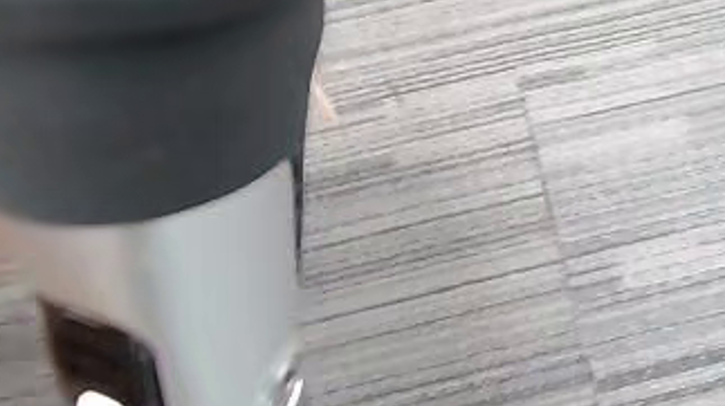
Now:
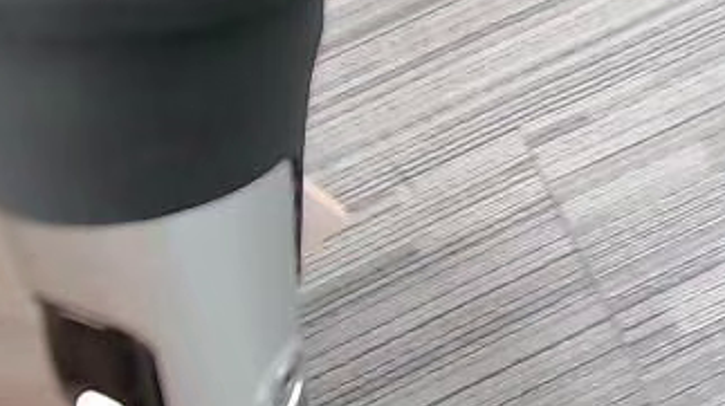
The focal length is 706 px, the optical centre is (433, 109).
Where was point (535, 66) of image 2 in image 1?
[543, 12]
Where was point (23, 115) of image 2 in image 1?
on the gripper
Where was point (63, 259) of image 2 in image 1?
on the gripper
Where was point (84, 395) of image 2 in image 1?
on the gripper
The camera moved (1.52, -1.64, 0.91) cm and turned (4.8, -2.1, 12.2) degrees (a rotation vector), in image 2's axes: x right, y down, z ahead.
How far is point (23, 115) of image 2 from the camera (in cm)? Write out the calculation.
In image 1: it moves with the camera, so can't triangulate
Depth ≈ 6.0 cm
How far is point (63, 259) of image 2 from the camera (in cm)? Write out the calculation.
In image 1: it moves with the camera, so can't triangulate
Depth ≈ 6.8 cm
